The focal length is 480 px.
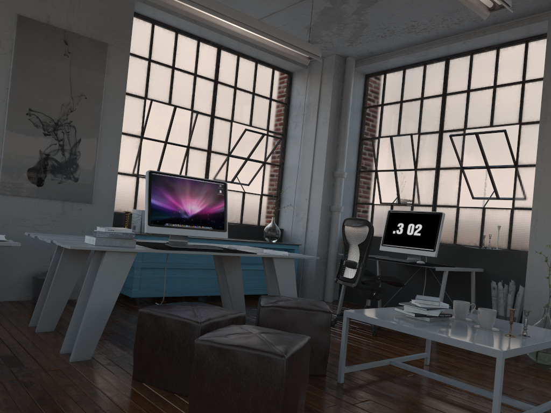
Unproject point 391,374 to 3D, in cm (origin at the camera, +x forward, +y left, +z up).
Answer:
(323, -79, -105)

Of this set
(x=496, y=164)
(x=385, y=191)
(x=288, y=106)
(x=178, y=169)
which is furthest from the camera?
(x=288, y=106)

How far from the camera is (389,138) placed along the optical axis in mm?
6162

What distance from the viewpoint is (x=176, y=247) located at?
3.48 meters

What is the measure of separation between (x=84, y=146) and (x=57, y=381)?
286 cm

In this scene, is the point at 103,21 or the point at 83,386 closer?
the point at 83,386

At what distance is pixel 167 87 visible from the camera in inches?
224

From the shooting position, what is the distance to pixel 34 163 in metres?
4.48

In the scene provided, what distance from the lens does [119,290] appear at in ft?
9.97

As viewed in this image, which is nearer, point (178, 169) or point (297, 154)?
point (178, 169)

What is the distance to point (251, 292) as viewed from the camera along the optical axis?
572cm

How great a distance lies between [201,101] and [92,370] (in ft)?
13.2

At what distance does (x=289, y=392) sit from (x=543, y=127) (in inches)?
154

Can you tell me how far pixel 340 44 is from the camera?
596 centimetres

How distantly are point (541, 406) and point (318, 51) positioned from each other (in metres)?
3.50

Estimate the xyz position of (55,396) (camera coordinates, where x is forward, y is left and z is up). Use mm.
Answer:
(2311, 1065, -854)

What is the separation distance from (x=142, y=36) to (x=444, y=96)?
11.9 feet

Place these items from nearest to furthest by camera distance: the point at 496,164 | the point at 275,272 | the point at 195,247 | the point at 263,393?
1. the point at 263,393
2. the point at 195,247
3. the point at 275,272
4. the point at 496,164

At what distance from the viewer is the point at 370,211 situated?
6.48m

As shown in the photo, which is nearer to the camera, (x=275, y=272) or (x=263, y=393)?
(x=263, y=393)

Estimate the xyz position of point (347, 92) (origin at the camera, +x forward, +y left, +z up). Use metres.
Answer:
(6.32, -0.95, 1.68)

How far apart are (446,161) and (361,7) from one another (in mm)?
2031

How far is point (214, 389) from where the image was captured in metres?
2.07
